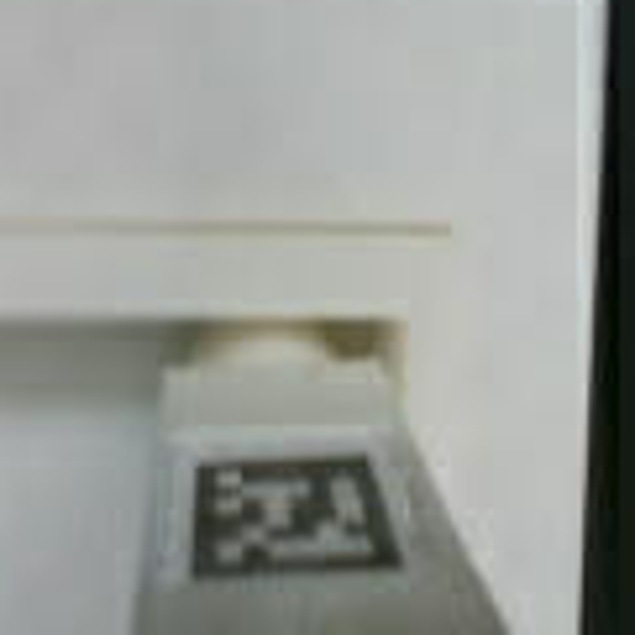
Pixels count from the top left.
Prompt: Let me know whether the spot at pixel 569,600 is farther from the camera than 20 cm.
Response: no

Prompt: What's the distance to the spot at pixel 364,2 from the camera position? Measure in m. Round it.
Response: approximately 0.11 m

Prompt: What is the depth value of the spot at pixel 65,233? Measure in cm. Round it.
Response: approximately 11 cm

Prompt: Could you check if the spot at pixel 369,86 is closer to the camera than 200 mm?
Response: yes

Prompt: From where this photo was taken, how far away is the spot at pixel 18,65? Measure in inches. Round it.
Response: approximately 4 in

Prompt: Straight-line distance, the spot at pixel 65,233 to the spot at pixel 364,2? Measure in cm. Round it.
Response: approximately 4 cm

